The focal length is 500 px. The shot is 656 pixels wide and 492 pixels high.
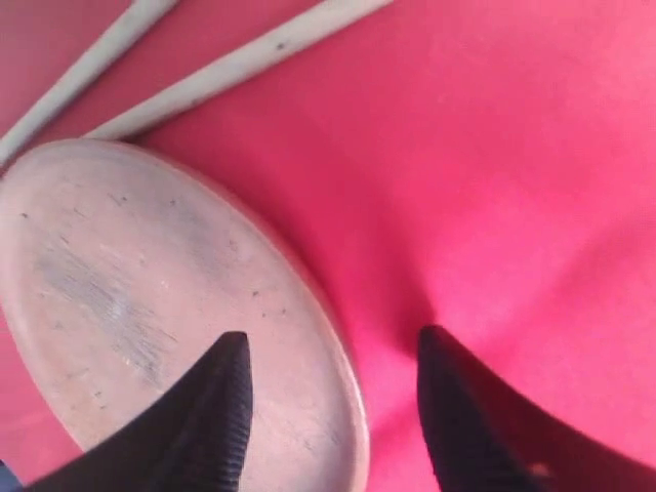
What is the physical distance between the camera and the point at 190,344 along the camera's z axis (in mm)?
161

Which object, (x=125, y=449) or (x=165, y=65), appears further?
(x=165, y=65)

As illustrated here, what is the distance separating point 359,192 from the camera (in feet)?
0.40

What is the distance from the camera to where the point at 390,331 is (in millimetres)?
133

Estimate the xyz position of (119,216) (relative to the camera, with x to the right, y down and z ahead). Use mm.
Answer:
(-62, -3, 152)

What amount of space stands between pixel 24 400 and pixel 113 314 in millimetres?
115

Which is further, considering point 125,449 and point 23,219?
point 23,219

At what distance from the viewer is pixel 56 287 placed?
0.599 ft

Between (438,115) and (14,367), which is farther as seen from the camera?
(14,367)

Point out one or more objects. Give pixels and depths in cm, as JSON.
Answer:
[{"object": "cloth", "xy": [513, 154], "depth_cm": 10.1}, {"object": "plate", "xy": [134, 287], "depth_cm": 16.3}, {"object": "chopsticks", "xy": [237, 67], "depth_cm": 12.2}]

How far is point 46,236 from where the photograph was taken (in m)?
0.17

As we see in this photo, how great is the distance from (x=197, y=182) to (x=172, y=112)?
22 mm

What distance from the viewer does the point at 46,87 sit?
15.6cm

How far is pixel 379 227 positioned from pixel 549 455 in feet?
0.21

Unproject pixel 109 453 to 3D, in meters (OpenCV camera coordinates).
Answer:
(-0.030, 0.032, 0.071)

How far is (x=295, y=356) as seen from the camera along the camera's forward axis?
139 millimetres

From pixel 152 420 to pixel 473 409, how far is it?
0.167ft

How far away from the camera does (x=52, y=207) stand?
163mm
